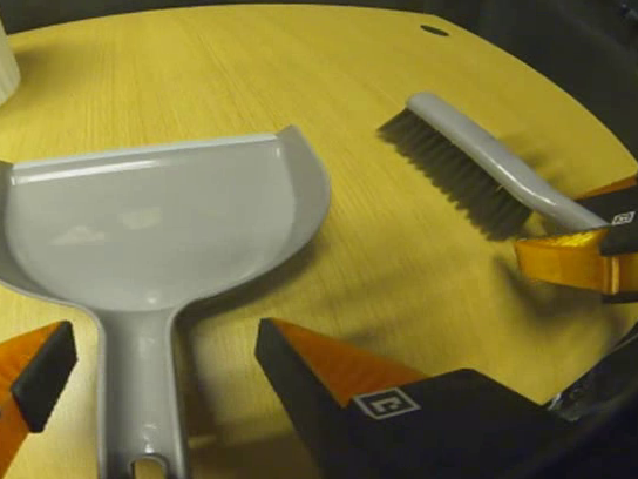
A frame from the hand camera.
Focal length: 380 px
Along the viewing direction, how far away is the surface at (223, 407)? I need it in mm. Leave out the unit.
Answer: 149
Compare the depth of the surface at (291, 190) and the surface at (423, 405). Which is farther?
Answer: surface at (291, 190)
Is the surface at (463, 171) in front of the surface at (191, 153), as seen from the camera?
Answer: no
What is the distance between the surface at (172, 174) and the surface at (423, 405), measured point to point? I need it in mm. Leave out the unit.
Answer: 201
